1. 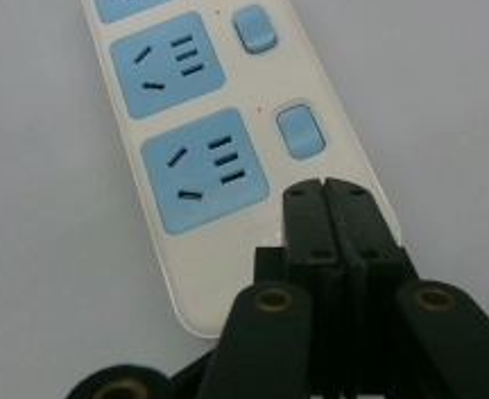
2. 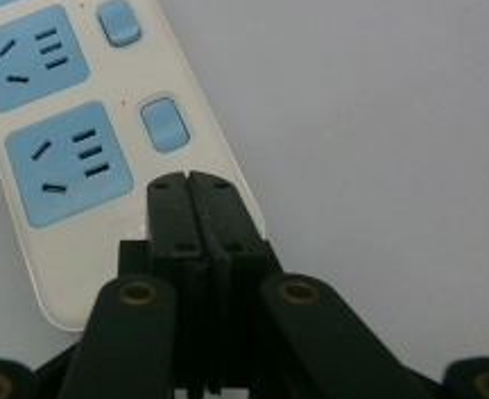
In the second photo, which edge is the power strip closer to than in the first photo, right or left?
Left
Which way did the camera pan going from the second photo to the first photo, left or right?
Left
